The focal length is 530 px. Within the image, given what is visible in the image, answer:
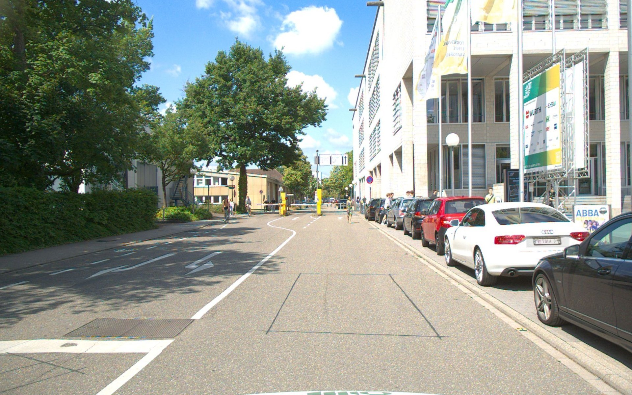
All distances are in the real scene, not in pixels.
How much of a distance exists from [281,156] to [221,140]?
864cm

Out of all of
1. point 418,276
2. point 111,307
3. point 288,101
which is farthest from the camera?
point 288,101

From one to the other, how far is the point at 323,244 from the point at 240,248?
9.58 feet

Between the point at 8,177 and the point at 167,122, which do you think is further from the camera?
the point at 167,122

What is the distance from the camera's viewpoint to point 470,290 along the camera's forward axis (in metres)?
9.26

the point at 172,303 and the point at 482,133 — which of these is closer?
the point at 172,303

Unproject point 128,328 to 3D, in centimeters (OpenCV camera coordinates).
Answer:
(-238, 159, 658)

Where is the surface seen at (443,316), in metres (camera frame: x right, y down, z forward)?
(1.67, 1.59, 7.22)

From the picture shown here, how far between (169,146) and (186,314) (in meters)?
33.4

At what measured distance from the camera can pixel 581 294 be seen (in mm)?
5612

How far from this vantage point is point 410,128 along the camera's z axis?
3554 centimetres

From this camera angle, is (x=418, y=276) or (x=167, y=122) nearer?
(x=418, y=276)

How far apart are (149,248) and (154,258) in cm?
441

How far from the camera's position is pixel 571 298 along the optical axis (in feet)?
19.6

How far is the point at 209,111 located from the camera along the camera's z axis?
5685 centimetres

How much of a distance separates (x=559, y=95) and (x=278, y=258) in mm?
9490

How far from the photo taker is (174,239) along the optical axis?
23.4 meters

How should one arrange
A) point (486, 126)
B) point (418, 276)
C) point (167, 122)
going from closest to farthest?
point (418, 276)
point (486, 126)
point (167, 122)

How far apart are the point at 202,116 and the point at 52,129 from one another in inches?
1585

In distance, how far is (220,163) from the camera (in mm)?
54904

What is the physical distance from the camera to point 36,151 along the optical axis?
59.7 feet

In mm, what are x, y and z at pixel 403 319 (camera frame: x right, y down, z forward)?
(1081, 1573, 6993)

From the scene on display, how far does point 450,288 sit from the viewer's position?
9.43m
